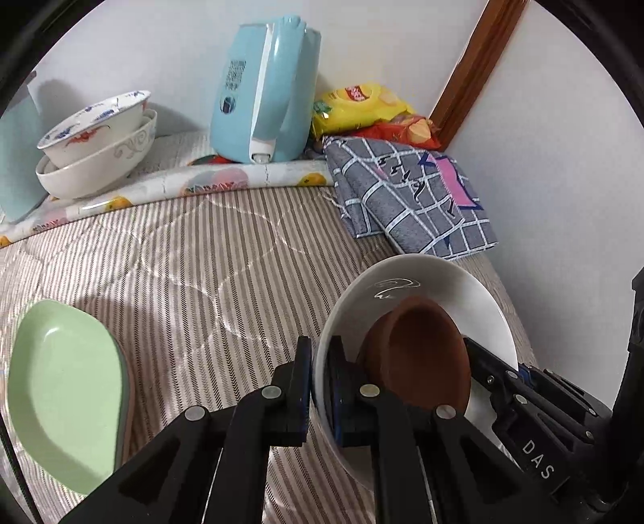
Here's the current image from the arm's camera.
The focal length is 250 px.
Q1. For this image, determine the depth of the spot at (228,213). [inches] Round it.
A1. approx. 10in

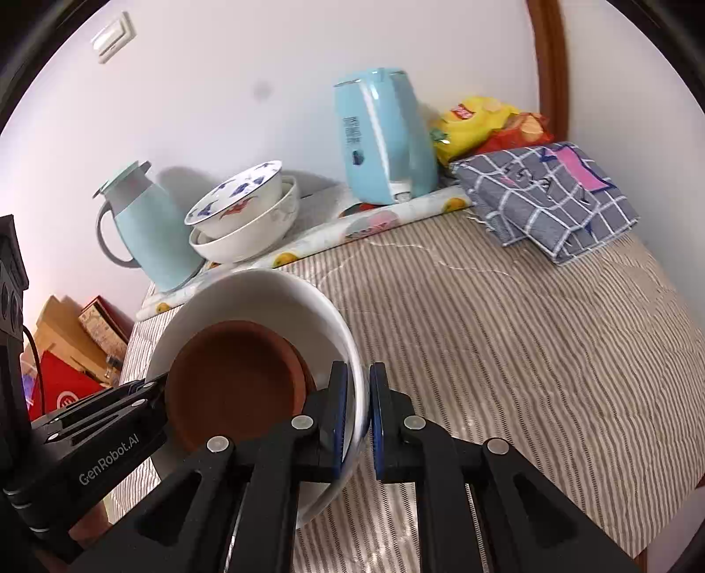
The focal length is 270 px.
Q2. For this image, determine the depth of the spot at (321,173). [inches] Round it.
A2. approx. 19in

